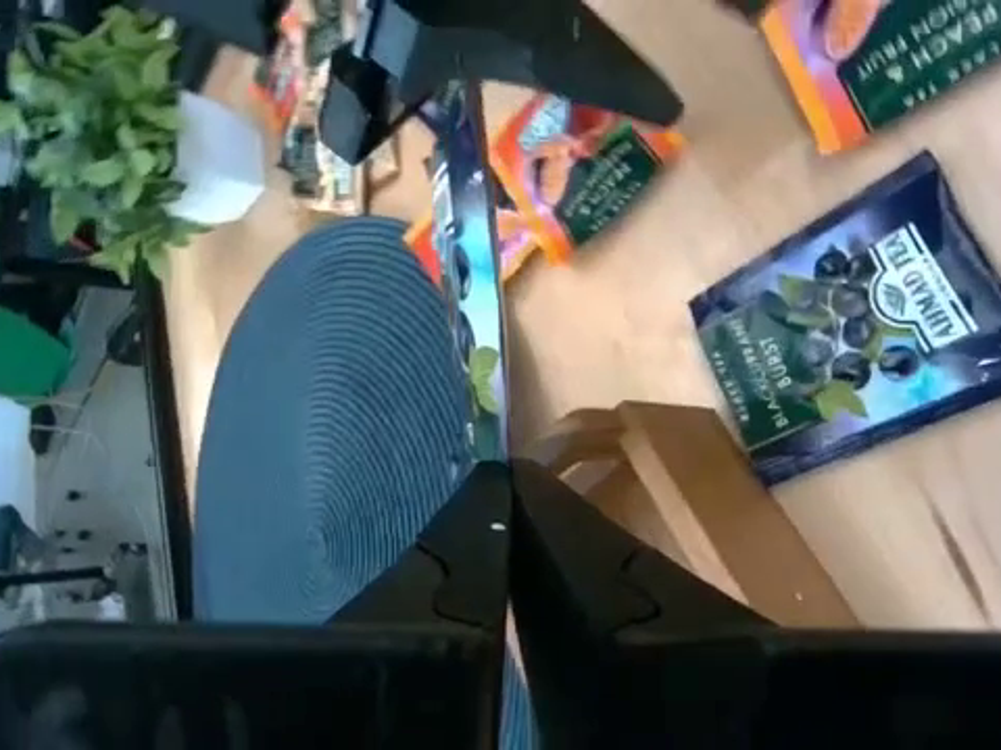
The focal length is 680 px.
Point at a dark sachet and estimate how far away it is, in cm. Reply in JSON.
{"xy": [870, 332], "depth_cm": 18.0}
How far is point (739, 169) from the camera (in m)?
0.217
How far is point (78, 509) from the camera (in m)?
3.593
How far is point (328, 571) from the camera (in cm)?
37.3
